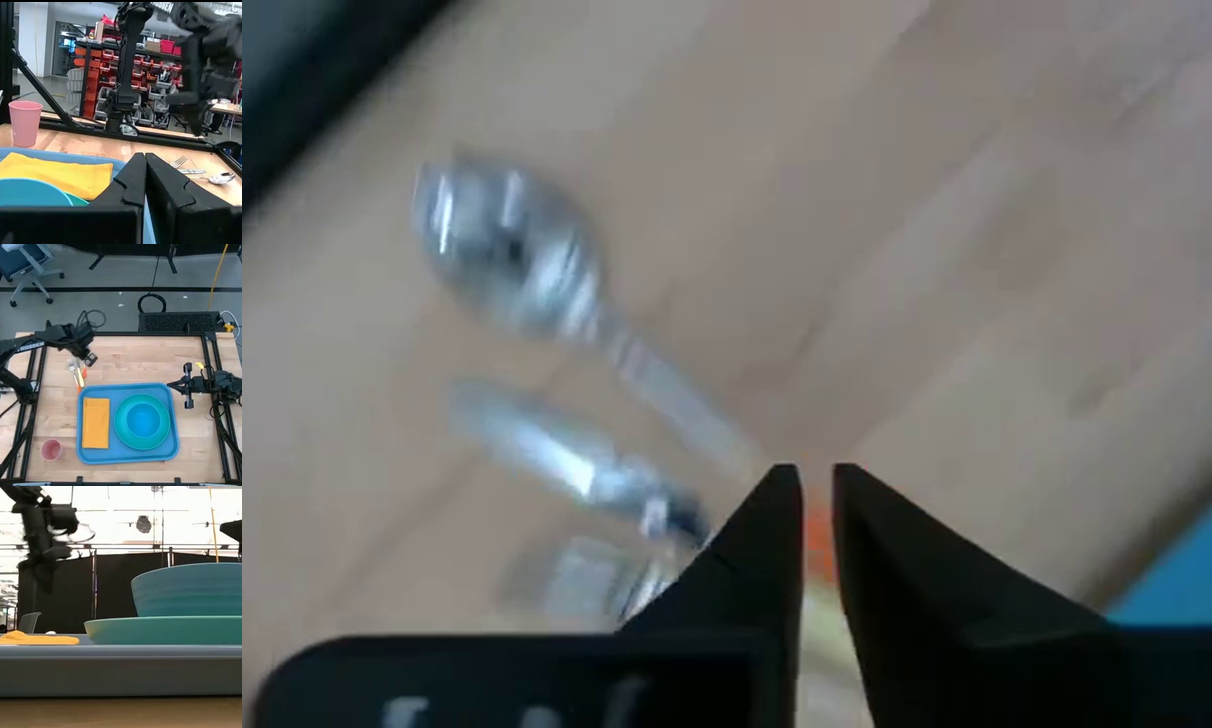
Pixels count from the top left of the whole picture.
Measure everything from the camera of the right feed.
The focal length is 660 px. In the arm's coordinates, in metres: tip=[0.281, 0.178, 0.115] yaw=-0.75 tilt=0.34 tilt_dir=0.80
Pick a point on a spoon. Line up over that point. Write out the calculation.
Spoon: pixel (511, 242)
Spot straight below the gripper: (777, 423)
Gap right in the picture: about -0.092 m
Gap up in the picture: about 0.063 m
Picture right, in the arm's axes = (cos(yaw), sin(yaw)) = (cos(-0.75), sin(-0.75)) = (0.732, -0.682)
Picture up, in the arm's axes = (-sin(yaw), cos(yaw)) = (0.682, 0.732)
Move = gap right * picture right + gap up * picture up = -0.092 * (0.732, -0.682) + 0.063 * (0.682, 0.732) = (-0.024, 0.109) m
New position = tip + move = (0.281, 0.178) + (-0.024, 0.109) = (0.257, 0.287) m
Distance to move = sqrt((-0.024)^2 + 0.109^2) = 0.112 m
Lined up to begin with (within 0.02 m)? 0.112 >= 0.02, so no
